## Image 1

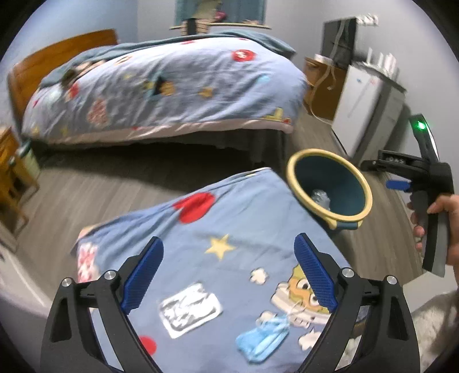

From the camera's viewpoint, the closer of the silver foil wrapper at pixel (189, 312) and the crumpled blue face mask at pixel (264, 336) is the crumpled blue face mask.
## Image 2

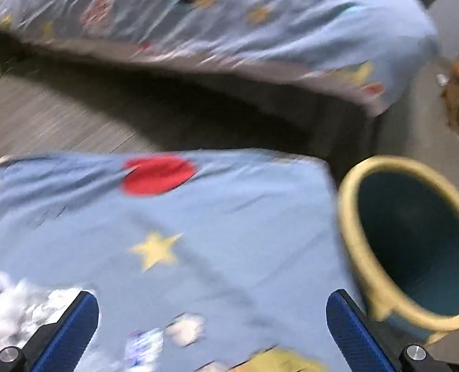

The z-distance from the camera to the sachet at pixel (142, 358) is 21 cm.
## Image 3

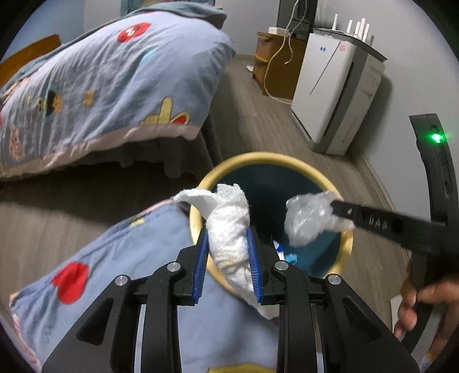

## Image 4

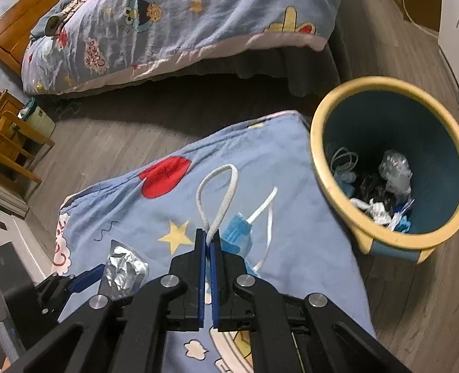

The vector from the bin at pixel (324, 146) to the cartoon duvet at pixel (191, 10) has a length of 40 cm.
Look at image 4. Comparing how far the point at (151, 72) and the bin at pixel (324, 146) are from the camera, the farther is the point at (151, 72).
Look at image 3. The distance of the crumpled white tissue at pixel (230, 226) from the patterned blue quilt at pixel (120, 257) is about 20 cm.
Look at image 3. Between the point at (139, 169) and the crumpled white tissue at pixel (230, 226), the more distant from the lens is the point at (139, 169).
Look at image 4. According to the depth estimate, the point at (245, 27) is 31 cm from the camera.
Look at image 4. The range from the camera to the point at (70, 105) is 124 cm.
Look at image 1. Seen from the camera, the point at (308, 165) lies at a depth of 51 cm.
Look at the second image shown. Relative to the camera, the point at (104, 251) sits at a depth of 28 cm.
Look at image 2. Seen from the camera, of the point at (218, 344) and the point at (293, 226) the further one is the point at (293, 226).
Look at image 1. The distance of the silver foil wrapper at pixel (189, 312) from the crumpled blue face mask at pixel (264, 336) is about 12 cm.
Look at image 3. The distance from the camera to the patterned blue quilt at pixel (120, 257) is 21 cm.
